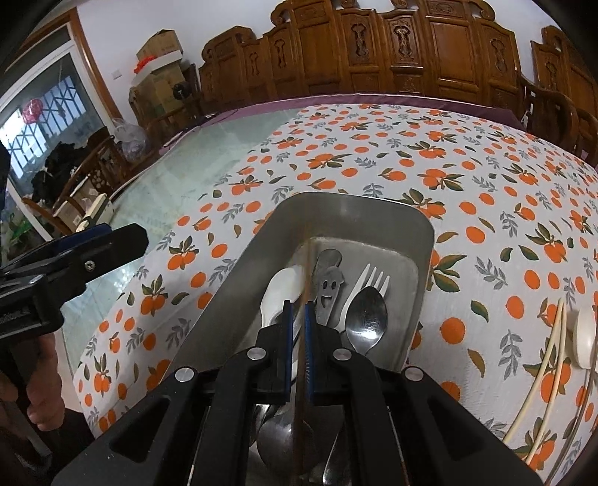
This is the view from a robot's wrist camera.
Q1. Compared with the spot at (208, 251), is the spot at (258, 363) farther from the camera? Write 1 for yes and 0 for no.
A1. 0

Q2. What is the depth value of the spot at (271, 67) in millimetres? Roughly is fine.
A2. The spot at (271, 67) sits about 1066 mm away.

Q3. What distance separates the spot at (338, 118) from the camera in millimetres? Roughly is fine.
A3. 427 mm.

Q4. Report the depth value at the spot at (259, 79). In millimetres, please. Roughly is fine.
A4. The spot at (259, 79) sits about 1160 mm away.

Q5. In this picture, how far from the camera is the spot at (382, 390) in millimetres? Roughly is fine.
A5. 66 mm from the camera.

